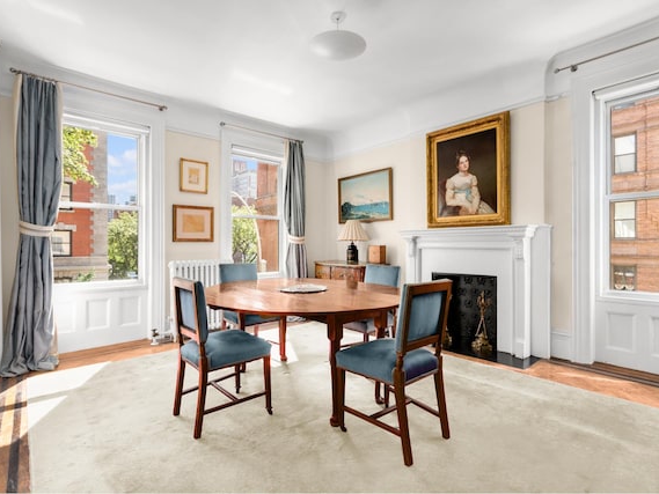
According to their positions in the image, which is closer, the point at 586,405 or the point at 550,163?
the point at 586,405

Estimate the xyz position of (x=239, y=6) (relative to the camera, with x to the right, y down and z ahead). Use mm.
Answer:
(-629, -1682, 2576)

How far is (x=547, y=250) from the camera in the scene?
11.2 ft

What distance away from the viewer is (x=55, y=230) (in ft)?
12.0

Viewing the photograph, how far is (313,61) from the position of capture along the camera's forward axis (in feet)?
11.1

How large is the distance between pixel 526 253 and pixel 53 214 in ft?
14.5

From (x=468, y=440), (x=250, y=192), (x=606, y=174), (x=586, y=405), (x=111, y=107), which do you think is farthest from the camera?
(x=250, y=192)

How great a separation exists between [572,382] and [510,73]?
111 inches

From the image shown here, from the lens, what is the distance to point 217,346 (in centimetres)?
223

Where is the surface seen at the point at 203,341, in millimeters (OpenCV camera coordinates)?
(-722, 544, 2119)

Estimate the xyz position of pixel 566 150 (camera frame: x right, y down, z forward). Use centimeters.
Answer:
(218, -88, 333)

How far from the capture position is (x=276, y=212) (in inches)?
214

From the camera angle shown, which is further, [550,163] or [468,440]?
[550,163]

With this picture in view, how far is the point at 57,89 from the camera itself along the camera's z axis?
348 cm

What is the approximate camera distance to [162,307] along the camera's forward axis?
420cm

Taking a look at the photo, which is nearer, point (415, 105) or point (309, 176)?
point (415, 105)

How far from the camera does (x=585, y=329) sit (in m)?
3.24

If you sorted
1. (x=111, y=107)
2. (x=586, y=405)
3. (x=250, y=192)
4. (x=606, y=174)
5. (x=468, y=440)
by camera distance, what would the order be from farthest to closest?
(x=250, y=192) → (x=111, y=107) → (x=606, y=174) → (x=586, y=405) → (x=468, y=440)

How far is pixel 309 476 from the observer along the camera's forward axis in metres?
1.72

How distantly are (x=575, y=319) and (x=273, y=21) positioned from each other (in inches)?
140

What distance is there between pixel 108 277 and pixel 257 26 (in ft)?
9.80

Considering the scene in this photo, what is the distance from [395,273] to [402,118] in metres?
2.38

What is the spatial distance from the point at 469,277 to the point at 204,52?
3.34 m
